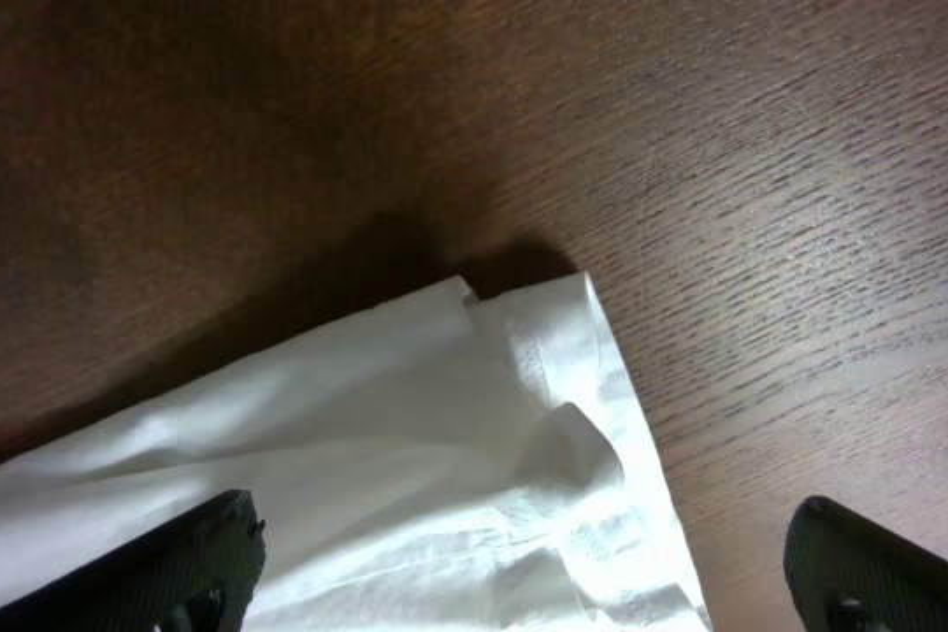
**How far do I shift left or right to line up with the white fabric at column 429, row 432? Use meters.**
That's 0.024m left.

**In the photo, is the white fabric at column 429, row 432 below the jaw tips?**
No.

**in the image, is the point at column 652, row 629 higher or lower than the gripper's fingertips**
In the image, the point at column 652, row 629 appears lower than the gripper's fingertips.

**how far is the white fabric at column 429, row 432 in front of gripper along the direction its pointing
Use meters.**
About 0.046m.

